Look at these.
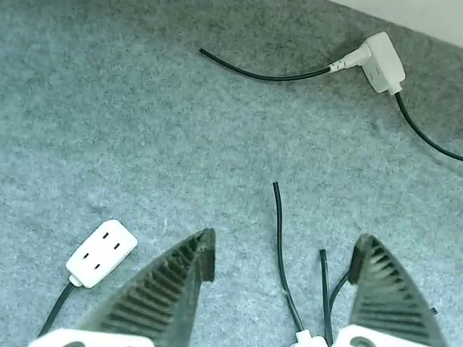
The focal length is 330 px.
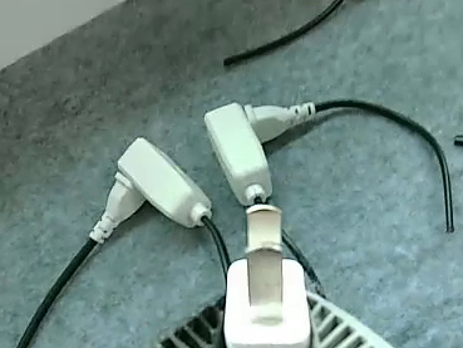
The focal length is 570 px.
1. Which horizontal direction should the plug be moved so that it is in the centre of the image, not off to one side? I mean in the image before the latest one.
Right.
